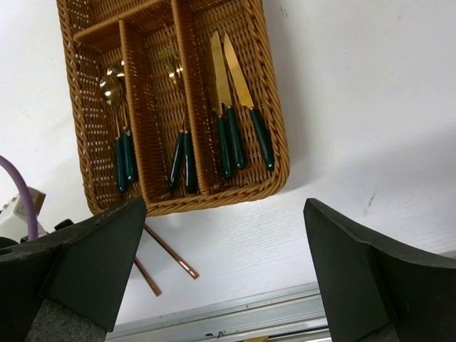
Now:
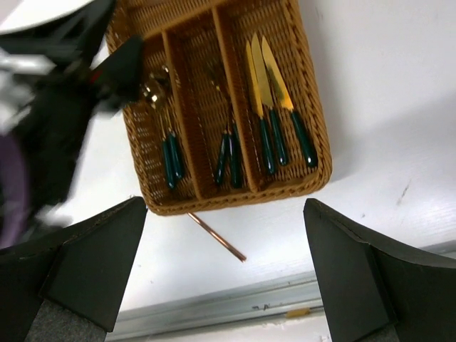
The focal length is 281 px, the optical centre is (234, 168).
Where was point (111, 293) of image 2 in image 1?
on the gripper
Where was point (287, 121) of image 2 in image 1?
[247, 121]
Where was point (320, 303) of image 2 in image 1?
[280, 330]
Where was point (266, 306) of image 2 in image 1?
[220, 334]
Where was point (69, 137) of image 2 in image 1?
moved
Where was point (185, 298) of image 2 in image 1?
[130, 322]
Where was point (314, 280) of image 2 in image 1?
[274, 303]
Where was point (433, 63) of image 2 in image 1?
[398, 63]
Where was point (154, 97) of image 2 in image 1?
[108, 92]
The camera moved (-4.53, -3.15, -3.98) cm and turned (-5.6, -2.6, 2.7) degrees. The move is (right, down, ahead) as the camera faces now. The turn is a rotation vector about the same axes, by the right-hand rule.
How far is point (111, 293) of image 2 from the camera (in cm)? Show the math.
Match in image 1: it moves with the camera, so can't triangulate
Estimated depth ≈ 11.1 cm
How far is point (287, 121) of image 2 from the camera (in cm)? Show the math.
Match in image 1: (247, 121)
Lens distortion: small
With the camera's turn undone = (247, 121) rotated by (5.6, 2.6, -2.7) degrees = (257, 91)
Shift in x = 257 − 287 = -30 px
Pixels from centre = 257 − 234 = 23 px
Depth = (focal length × move right − pixels from centre × move ahead) ÷ shift = (281 × (-4.53) − 23 × (-3.98)) ÷ (-30) = (-1272.93 − (-91.54)) ÷ (-30) = -1181.39 ÷ (-30) = 39.4 cm
